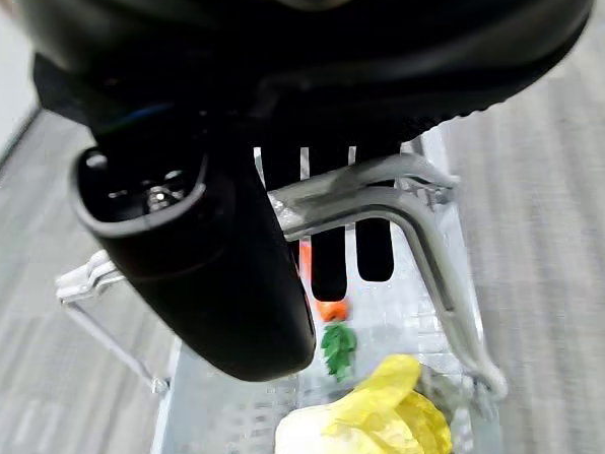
How far is pixel (575, 347) from me, looking through this camera?

Approx. 48.6cm

Please tell me the depth of pixel (291, 283) as seen from the camera.

Approx. 6.9cm

What's the depth to pixel (272, 355)?

Approx. 7.1cm

Could you estimate how far pixel (431, 181) is from the camera?

Approx. 11.7cm

What's the depth to pixel (505, 410)?

Approx. 47.8cm

